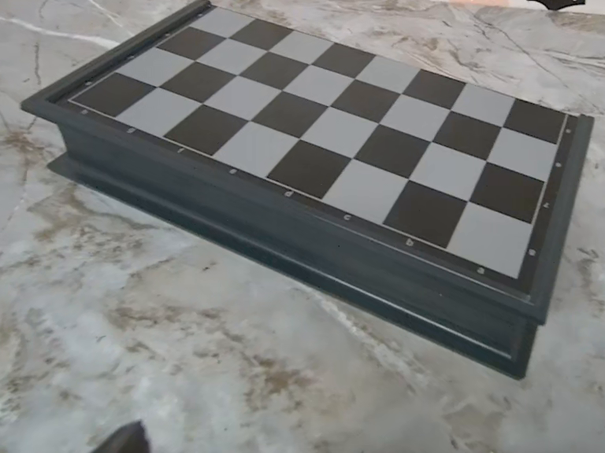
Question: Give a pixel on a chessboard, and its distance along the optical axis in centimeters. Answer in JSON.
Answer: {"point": [323, 138], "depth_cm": 24.4}

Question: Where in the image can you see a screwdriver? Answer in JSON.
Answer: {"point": null}

